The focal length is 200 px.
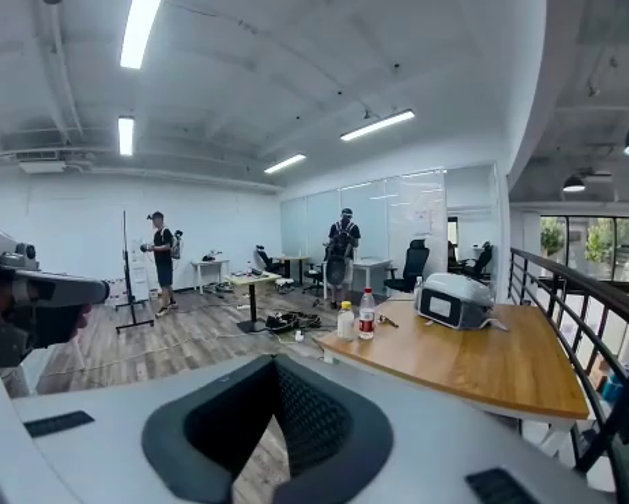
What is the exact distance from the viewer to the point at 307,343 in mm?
2323

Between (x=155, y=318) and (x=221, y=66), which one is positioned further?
(x=155, y=318)

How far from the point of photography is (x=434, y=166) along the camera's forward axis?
3.48 m

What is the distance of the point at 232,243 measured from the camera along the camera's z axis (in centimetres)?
529.2

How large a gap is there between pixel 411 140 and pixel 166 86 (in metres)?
4.43

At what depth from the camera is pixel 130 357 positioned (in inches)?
61.68

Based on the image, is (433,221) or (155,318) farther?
(433,221)

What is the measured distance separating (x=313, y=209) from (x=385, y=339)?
482.6 cm

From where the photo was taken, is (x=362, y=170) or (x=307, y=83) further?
(x=362, y=170)

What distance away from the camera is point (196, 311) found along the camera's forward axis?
10.642 ft

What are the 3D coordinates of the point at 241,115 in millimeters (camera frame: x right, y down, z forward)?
(-1386, -2806, 3561)

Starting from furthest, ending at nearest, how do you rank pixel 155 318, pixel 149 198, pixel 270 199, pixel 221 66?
pixel 270 199 → pixel 149 198 → pixel 155 318 → pixel 221 66

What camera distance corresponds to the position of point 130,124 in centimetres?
178.5

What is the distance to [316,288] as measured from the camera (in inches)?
185.85

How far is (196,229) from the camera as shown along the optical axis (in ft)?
15.11

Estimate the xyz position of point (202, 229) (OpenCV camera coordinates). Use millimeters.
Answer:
(-2827, -586, 4707)

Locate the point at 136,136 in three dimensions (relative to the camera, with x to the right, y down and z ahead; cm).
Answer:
(-369.3, -254.3, 307.6)

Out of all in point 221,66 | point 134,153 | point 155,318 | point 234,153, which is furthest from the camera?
point 234,153

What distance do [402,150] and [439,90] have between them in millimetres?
1307

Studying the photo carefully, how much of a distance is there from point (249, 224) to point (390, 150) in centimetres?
404.0

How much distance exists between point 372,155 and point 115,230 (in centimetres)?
591.0

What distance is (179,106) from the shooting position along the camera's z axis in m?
2.80

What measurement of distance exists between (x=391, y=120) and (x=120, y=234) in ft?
18.43
